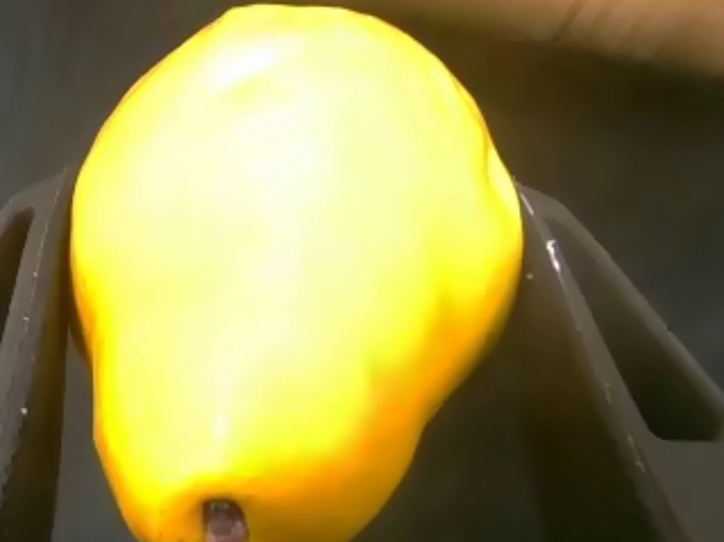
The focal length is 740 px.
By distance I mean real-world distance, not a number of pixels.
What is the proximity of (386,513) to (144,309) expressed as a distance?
161 millimetres

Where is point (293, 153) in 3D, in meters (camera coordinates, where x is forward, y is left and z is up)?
(0.092, 0.009, 0.015)

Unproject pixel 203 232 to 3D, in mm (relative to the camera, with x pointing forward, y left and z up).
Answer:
(89, 19, 5)

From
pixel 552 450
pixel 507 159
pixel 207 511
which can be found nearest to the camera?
pixel 207 511

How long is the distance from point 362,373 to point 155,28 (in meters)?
0.15

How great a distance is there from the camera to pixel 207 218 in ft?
0.29

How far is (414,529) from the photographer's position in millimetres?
232

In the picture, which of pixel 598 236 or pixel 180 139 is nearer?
pixel 180 139

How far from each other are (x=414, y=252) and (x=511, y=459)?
0.16m

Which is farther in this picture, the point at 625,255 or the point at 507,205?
the point at 625,255

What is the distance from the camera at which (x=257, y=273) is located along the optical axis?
8.6cm

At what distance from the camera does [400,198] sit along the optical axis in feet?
0.31

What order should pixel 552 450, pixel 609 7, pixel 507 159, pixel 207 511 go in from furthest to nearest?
1. pixel 507 159
2. pixel 609 7
3. pixel 552 450
4. pixel 207 511

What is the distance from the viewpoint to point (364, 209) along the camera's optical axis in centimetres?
9.2

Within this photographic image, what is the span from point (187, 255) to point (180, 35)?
5.23 inches

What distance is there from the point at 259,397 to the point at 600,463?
0.04m

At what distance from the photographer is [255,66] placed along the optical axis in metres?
0.10

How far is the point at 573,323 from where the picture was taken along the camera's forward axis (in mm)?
105

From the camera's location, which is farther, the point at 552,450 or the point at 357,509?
the point at 552,450

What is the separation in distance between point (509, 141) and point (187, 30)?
98 mm

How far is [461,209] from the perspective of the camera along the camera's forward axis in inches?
4.10

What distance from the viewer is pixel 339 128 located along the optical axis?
0.10 m

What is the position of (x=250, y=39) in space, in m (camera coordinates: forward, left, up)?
(0.103, 0.016, 0.033)
